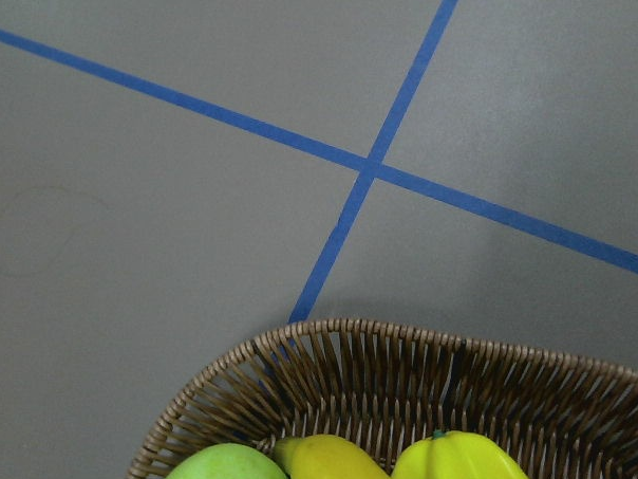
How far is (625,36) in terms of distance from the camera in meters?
0.304

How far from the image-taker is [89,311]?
315mm

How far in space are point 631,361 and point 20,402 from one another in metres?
0.357

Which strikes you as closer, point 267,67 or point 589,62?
point 589,62

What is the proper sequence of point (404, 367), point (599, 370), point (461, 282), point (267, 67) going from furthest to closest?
point (267, 67)
point (461, 282)
point (404, 367)
point (599, 370)

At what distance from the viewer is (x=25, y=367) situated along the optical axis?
31.2 cm

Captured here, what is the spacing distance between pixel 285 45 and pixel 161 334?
0.703 feet

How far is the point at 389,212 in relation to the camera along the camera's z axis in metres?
0.300

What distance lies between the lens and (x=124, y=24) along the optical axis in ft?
1.233

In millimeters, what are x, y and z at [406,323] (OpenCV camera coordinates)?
(50, 48, 281)

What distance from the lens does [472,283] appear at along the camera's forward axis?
28.0 cm

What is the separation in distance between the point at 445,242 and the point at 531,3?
0.175 meters

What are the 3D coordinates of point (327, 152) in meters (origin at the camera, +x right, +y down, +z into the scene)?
(0.006, -0.057, 0.317)

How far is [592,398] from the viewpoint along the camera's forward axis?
0.226 m

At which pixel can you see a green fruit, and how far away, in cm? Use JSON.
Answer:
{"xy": [224, 471], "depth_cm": 22.0}

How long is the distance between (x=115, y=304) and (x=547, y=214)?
10.68 inches

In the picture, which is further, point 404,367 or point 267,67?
point 267,67

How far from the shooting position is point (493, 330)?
271mm
